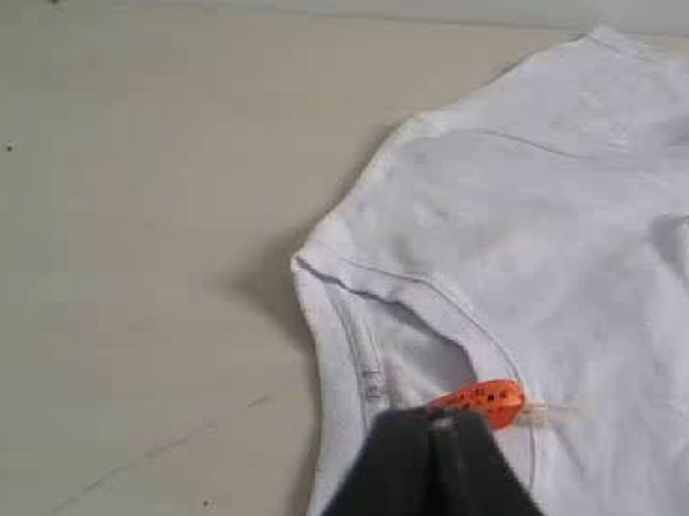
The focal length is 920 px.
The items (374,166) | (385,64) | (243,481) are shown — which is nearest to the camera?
(243,481)

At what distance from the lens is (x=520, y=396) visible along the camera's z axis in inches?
13.36

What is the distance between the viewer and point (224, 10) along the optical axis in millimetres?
674

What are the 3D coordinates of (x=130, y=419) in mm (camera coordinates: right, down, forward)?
(-79, 60, 358)

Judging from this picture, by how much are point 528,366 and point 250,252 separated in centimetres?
14.4

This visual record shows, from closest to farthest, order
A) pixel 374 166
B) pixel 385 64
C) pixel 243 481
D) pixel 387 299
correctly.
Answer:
pixel 243 481 → pixel 387 299 → pixel 374 166 → pixel 385 64

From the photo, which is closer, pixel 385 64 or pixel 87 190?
pixel 87 190

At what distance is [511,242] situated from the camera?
44.5cm

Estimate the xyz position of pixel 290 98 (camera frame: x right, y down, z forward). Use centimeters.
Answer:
(-3.3, -9.8, 56.7)

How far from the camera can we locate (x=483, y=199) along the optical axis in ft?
1.566

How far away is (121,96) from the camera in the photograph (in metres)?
0.564

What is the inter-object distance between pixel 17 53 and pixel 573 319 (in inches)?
15.83

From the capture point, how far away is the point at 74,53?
0.610m

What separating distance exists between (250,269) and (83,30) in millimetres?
293

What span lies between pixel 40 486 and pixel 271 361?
96 millimetres

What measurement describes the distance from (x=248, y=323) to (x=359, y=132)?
175mm

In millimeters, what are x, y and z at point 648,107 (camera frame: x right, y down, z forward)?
(190, -94, 562)

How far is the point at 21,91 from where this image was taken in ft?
1.864

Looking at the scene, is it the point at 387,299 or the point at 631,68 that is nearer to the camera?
the point at 387,299

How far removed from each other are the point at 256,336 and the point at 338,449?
73mm

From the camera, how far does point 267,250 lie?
44.2 centimetres

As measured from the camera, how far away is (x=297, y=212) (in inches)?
18.42

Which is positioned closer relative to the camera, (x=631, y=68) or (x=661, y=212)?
(x=661, y=212)
